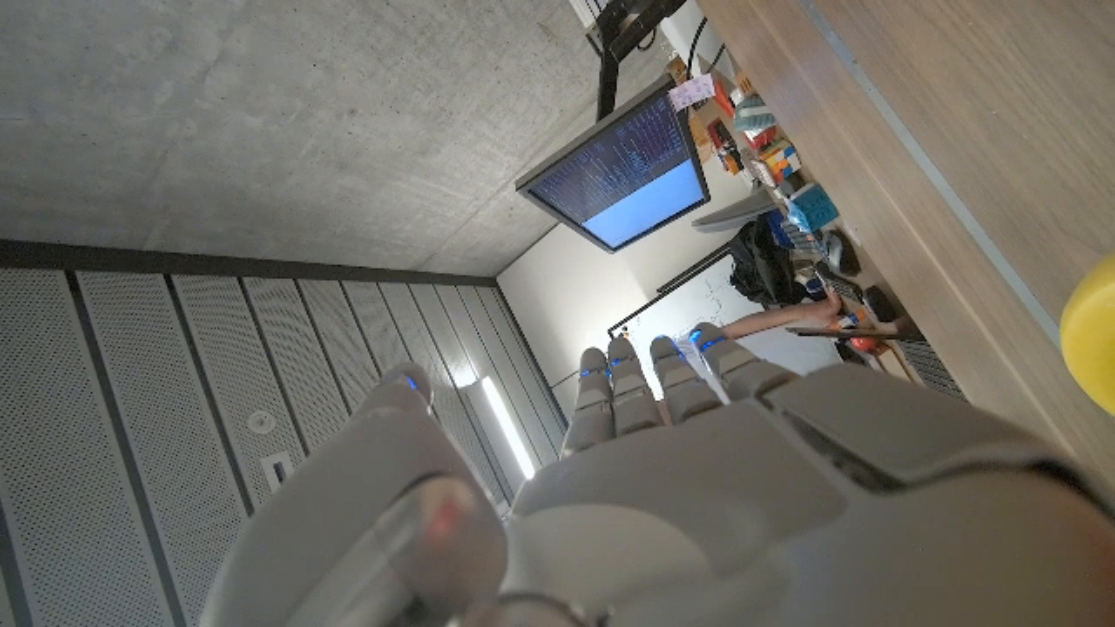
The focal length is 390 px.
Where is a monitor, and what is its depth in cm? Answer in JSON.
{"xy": [617, 183], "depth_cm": 97.3}
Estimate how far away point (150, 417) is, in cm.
106.6
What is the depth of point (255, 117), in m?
1.072
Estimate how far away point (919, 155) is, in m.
0.328
